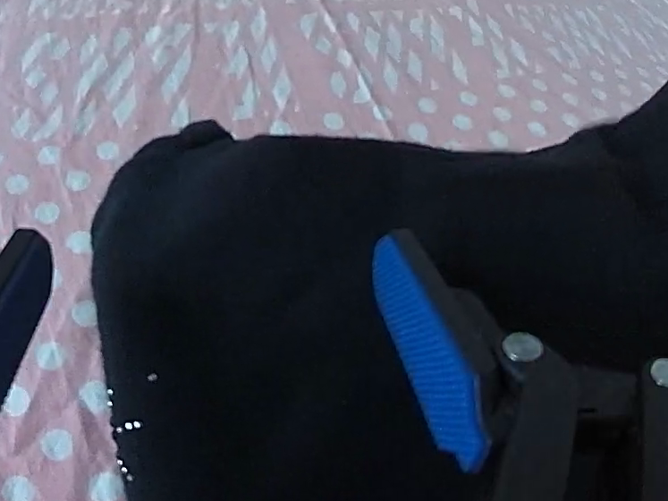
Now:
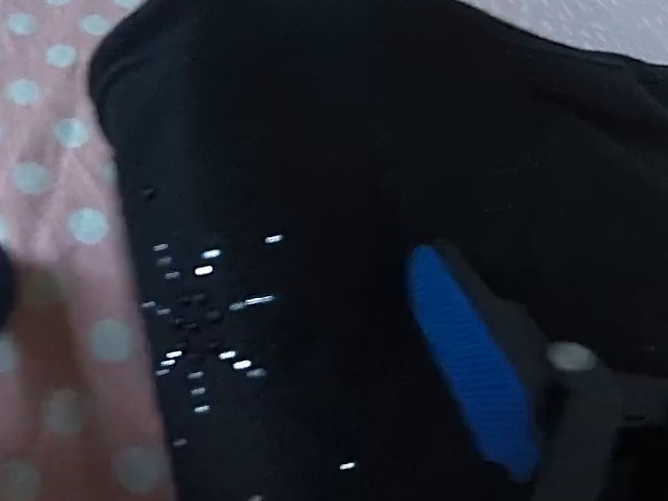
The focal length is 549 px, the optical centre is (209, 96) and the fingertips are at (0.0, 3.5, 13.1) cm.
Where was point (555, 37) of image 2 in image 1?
[605, 89]
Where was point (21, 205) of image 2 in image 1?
[77, 335]
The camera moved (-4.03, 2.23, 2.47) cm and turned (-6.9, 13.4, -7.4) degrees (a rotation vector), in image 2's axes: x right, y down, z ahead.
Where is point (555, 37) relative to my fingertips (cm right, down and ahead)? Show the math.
Match in image 1: (605, 89)
Lens distortion: too large to triangulate
Depth by eye ~ 27.3 cm
Right of the camera ~ 20.3 cm
Down from the camera ~ -3.5 cm
Offset = (right, down, depth) - fingertips = (20.3, -3.5, 27.3) - (0.0, 3.5, 13.1) = (20.3, -7.0, 14.2) cm
Between the fingers? no
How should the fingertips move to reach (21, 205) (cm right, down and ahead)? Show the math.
Match in image 1: (77, 335)
Lens distortion: significant, but it mostly cancels in the depth
Without the rotation = (77, 335) rotated by (6.9, -13.4, 7.4) degrees = (-88, 250)
Disparity in x = -88 - 21 = -109 px
Pixels from centre = -88 - 209 = -297 px
Depth = (focal length * move right - pixels from centre * move ahead) / disparity = (549 * (-4.03) - (-297) * 2.47) / (-109) = (-2212.47 - (-733.59)) / (-109) = -1478.88 / (-109) = 13.6 cm
Right of the camera ~ -4.9 cm
Down from the camera ~ 2.8 cm
Offset = (right, down, depth) - fingertips = (-4.9, 2.8, 13.6) - (0.0, 3.5, 13.1) = (-4.9, -0.7, 0.5) cm
Between the fingers? maybe
